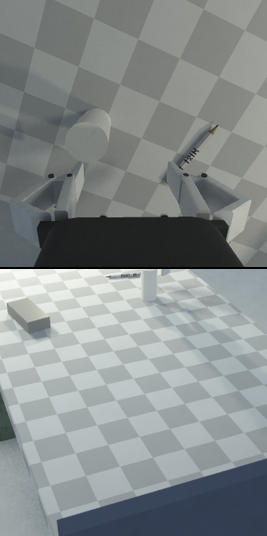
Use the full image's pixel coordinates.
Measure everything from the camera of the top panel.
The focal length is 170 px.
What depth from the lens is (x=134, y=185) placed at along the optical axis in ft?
0.761

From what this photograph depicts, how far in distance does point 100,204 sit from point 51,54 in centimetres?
19.9

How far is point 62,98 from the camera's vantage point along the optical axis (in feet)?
0.620

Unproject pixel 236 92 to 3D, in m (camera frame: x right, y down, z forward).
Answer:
(0.116, -0.047, 0.207)

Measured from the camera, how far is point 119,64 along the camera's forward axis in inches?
7.28

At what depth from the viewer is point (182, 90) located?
0.656ft

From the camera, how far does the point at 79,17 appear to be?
0.549 ft

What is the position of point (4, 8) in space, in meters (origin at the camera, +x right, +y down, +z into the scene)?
(-0.129, -0.124, 0.158)

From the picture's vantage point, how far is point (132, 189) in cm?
23.4

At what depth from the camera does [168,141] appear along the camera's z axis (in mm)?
217

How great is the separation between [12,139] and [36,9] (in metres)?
0.145

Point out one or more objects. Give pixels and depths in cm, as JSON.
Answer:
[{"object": "pencil", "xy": [197, 148], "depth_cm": 21.6}, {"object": "cylinder", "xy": [89, 136], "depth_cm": 13.4}]

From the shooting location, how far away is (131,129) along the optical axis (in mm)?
208
